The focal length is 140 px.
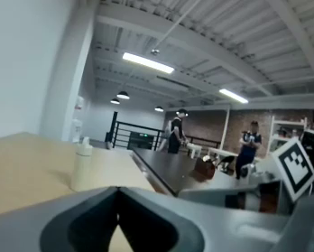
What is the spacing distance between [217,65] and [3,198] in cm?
421.0

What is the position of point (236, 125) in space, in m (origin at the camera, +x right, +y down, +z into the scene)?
(2.912, -0.020, 4.945)

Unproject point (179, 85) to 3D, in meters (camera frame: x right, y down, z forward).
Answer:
(0.817, -1.373, 4.699)

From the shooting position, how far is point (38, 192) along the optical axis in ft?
1.027

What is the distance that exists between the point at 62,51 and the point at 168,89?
431.2 centimetres

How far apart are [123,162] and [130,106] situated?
167.19 inches

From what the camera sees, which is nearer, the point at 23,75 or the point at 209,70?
the point at 23,75

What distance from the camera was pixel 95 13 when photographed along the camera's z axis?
145.1 cm

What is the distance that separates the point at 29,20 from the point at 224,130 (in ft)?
18.707

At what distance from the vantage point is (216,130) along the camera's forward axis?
17.452 feet

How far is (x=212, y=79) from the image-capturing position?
4402mm

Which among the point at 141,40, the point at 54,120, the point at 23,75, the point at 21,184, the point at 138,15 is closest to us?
the point at 21,184

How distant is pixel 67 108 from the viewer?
4.529ft

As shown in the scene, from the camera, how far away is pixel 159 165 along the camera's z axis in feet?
3.537

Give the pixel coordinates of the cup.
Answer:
(84, 167)

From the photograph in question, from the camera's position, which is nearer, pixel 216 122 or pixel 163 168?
pixel 163 168

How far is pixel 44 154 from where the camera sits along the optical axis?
58.9 cm

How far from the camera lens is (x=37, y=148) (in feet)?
2.043
